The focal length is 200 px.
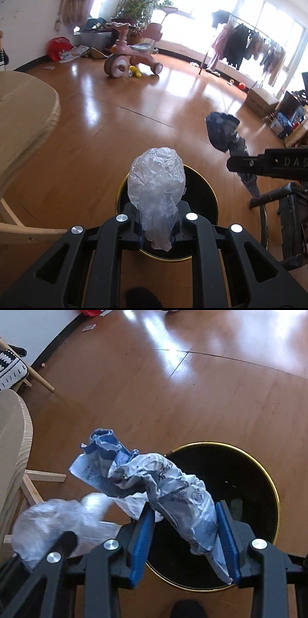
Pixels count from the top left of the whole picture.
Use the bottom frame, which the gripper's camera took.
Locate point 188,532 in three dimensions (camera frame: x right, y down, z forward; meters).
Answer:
(0.018, 0.037, 0.100)

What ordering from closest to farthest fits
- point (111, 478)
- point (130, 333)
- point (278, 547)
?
point (111, 478)
point (278, 547)
point (130, 333)

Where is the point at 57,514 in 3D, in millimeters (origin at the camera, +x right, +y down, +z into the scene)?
(-80, 40, 144)

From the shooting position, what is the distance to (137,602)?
0.51m

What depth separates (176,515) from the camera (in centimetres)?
10.3

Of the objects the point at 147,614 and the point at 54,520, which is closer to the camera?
the point at 54,520

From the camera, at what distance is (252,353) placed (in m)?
0.65

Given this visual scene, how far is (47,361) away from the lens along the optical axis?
5.136ft

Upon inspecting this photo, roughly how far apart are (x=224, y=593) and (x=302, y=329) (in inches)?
46.28

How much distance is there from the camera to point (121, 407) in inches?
31.99

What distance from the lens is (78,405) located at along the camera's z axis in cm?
96.8

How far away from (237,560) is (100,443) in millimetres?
86

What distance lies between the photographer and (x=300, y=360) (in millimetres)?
546

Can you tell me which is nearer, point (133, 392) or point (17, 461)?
point (17, 461)

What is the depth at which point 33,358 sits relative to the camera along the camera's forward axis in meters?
1.49

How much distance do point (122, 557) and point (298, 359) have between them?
889mm
